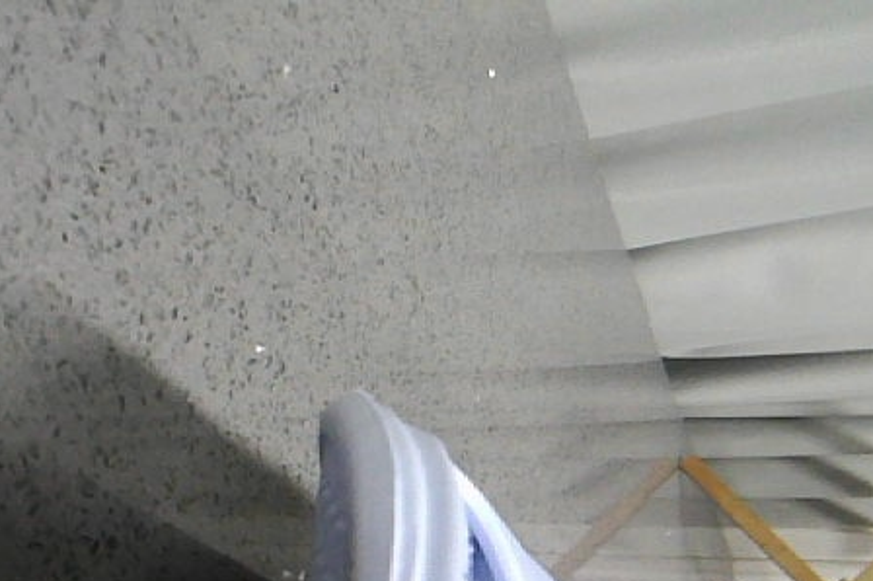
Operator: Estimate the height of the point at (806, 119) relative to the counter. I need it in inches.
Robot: The point at (806, 119) is 4.9 inches above the counter.
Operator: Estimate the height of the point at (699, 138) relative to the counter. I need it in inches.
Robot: The point at (699, 138) is 2.4 inches above the counter.
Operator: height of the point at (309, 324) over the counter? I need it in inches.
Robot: Relative to the counter, the height of the point at (309, 324) is 0.0 inches.
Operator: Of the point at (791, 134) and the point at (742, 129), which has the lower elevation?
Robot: Of the point at (791, 134) and the point at (742, 129), the point at (742, 129) is lower.
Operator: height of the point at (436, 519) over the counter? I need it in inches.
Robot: The point at (436, 519) is 3.7 inches above the counter.
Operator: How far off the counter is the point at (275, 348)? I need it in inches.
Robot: The point at (275, 348) is 0.0 inches above the counter.
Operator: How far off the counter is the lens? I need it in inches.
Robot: The lens's height over the counter is 5.3 inches.
